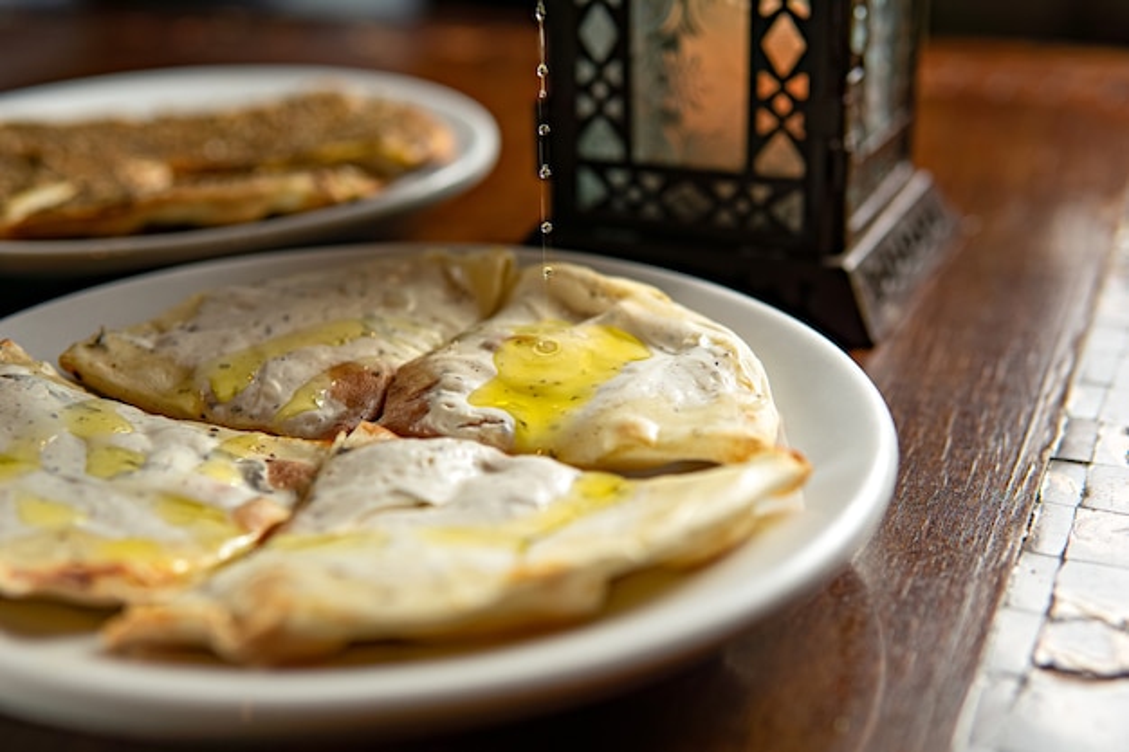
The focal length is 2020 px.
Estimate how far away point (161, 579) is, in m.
0.402
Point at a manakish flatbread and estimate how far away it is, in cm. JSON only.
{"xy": [457, 550], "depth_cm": 39.9}
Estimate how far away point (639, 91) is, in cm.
60.1
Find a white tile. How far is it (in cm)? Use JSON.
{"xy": [1012, 641], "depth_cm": 43.1}
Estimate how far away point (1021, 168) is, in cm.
78.0
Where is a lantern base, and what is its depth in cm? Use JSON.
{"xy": [817, 284], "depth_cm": 59.2}
